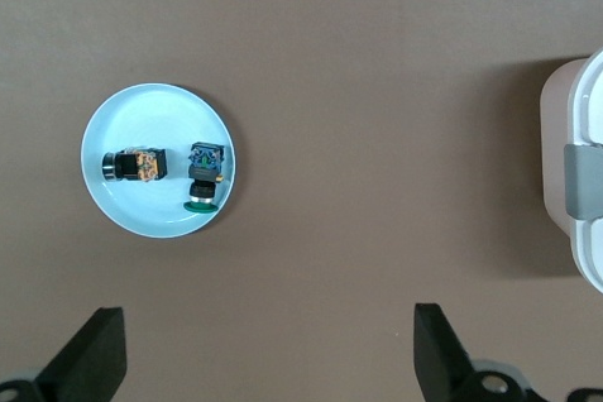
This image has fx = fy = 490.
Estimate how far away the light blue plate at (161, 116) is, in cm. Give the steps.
Real size ≈ 18.3 cm
Edge pixels: (158, 84), (158, 237)
Size in the image = 237 - 84 = 153 px
Depth = focal length · real size / size in the image = 490 · 18.3 / 153 = 58.6 cm
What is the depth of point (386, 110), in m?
0.56
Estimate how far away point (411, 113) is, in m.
0.56
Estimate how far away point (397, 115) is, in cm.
56.2
